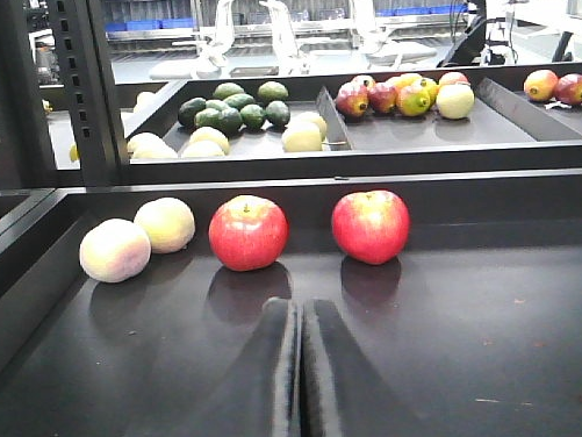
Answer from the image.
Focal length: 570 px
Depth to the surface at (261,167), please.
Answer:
Looks like 35.8 in.
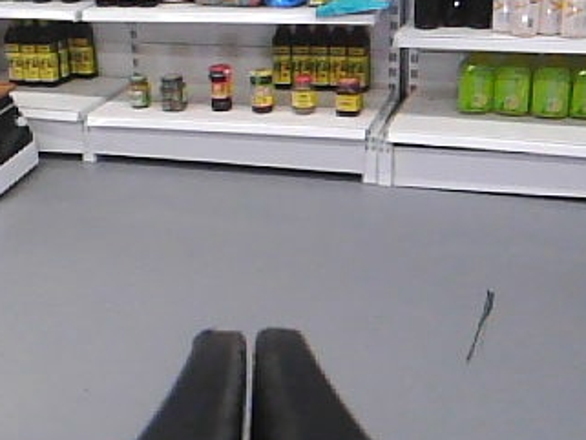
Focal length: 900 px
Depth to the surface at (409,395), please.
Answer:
Looks like 66.0 in.
